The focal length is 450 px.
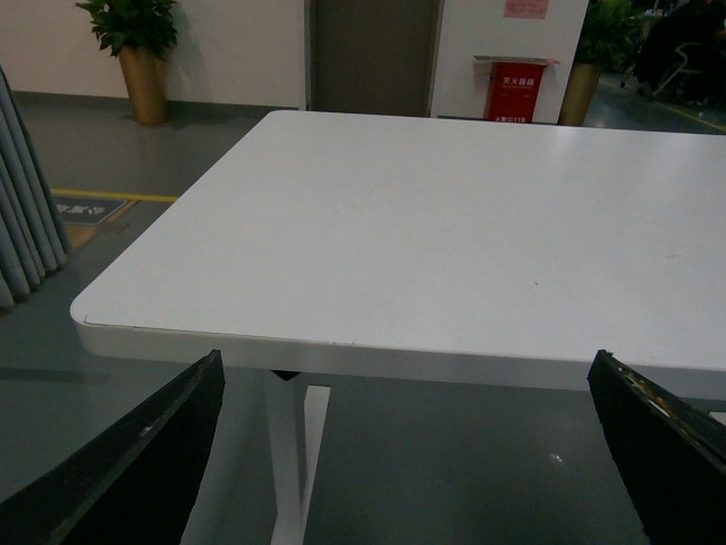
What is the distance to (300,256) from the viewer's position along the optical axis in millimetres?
355

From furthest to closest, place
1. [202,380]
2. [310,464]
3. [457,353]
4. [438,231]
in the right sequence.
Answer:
[310,464] > [438,231] > [457,353] > [202,380]

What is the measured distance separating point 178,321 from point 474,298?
0.637 feet

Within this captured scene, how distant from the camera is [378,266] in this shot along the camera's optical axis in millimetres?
345

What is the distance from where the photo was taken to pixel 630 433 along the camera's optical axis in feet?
0.283

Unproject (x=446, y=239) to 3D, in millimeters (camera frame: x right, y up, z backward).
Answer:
(72, 34, -389)

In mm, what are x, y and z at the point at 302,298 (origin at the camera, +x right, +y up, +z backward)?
(-41, -13, -306)

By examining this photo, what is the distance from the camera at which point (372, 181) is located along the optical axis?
0.507 metres

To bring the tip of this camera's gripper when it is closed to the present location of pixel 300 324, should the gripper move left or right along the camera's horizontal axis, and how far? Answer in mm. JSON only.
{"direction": "left", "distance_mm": 49}

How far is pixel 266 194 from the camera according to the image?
464mm

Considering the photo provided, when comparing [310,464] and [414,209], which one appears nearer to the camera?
[414,209]

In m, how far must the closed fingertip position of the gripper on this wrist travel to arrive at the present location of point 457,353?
0.169

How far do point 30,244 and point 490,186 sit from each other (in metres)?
1.690

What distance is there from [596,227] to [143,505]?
0.443 metres

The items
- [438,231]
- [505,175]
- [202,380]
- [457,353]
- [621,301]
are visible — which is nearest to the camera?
[202,380]

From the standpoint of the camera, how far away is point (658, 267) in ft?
1.187

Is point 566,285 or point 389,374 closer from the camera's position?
point 389,374

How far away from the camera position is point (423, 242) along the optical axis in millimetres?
381

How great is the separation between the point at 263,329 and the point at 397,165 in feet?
1.137

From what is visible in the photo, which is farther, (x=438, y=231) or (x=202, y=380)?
(x=438, y=231)

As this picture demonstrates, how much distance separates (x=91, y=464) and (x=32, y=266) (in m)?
1.894

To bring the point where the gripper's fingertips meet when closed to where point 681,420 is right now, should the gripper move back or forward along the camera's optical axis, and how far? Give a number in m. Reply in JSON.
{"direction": "back", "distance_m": 0.026}

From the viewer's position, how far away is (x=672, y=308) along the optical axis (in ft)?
1.026

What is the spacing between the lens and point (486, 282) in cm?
33.1

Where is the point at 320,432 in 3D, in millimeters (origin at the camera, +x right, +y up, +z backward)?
(-100, -362, -1072)

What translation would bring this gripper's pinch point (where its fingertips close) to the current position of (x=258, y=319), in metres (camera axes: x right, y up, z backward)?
(-0.076, -0.007, -0.182)

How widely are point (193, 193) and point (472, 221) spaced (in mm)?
279
